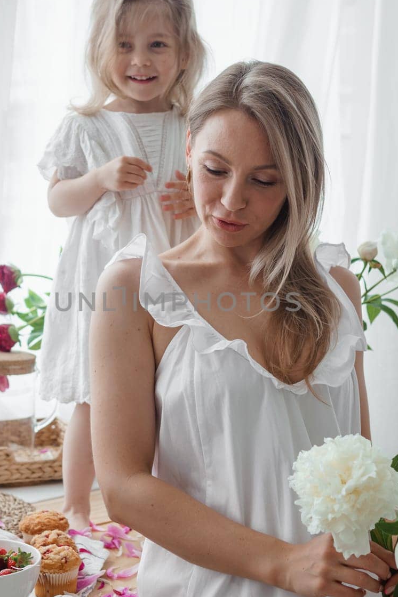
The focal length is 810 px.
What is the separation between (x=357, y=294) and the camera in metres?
1.29

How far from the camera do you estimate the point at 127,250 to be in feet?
3.73

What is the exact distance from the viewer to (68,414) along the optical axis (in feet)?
6.58

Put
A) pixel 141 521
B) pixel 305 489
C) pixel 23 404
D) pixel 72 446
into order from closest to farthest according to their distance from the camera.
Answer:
pixel 305 489 → pixel 141 521 → pixel 72 446 → pixel 23 404

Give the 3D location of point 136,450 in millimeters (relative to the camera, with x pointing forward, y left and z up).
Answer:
(1057, 81, -199)

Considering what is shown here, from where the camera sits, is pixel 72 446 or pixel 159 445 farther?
pixel 72 446

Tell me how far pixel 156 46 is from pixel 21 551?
0.96m

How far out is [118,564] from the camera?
4.41ft

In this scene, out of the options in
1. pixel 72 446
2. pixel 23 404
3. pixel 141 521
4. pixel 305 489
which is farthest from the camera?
pixel 23 404

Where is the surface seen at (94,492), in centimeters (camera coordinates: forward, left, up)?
(175, 23, -42)

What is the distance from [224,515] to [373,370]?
97 cm

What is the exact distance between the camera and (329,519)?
0.85 meters

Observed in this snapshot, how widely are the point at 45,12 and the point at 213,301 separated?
0.99 m

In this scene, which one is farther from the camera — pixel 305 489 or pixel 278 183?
pixel 278 183

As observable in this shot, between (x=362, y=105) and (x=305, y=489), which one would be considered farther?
(x=362, y=105)

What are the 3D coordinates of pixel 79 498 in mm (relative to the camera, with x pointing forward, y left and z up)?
(1518, 224, -376)

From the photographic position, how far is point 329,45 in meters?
1.88

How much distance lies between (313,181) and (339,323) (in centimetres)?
22

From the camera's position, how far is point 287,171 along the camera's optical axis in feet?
3.46

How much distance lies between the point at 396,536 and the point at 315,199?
46 cm

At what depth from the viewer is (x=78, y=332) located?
61.1 inches

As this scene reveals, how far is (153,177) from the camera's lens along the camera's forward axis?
1.57 metres

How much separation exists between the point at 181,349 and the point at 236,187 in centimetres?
23
